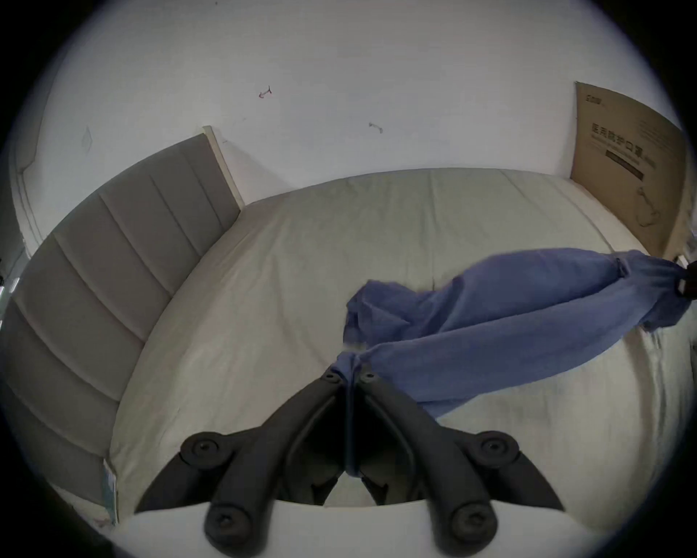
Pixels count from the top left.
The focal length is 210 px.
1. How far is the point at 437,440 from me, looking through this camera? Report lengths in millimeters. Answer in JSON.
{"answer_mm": 48}
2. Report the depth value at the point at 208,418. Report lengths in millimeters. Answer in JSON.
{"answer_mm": 182}
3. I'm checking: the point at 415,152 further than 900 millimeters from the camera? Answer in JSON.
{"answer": false}
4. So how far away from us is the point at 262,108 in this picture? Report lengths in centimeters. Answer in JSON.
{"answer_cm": 50.0}
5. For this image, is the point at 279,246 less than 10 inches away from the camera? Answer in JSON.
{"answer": false}
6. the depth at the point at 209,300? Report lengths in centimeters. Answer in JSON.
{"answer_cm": 34.8}
